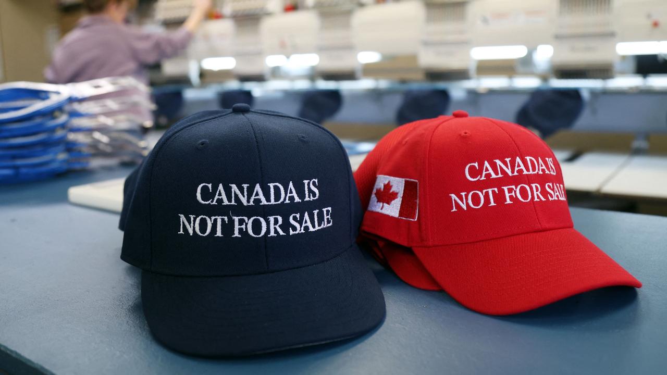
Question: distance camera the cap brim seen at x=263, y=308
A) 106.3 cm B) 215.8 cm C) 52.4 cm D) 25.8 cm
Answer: C

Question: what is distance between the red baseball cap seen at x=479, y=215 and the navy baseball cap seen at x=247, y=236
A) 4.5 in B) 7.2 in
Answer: B

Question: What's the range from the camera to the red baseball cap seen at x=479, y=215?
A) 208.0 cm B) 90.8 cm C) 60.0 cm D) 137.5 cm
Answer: C

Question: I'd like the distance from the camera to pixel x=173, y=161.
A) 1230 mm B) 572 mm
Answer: B

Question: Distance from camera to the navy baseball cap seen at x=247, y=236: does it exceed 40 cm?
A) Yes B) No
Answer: A

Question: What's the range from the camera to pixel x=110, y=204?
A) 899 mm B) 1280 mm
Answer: A

